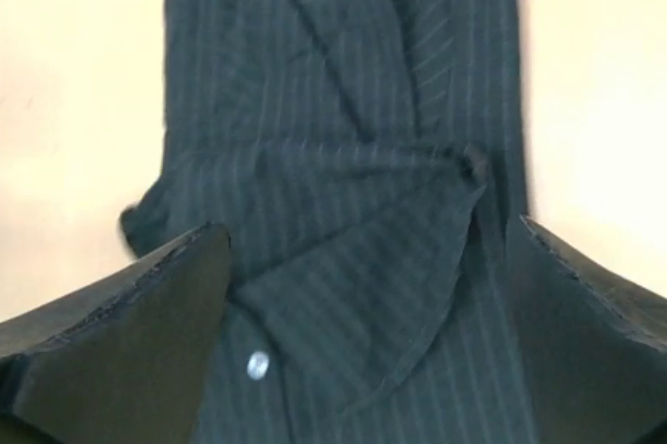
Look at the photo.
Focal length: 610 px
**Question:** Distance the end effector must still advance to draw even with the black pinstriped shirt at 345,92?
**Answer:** 210 millimeters

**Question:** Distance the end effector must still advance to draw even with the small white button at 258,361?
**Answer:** 50 millimeters

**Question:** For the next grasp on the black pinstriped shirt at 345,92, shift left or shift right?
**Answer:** left

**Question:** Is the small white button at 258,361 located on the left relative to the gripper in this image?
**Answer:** yes

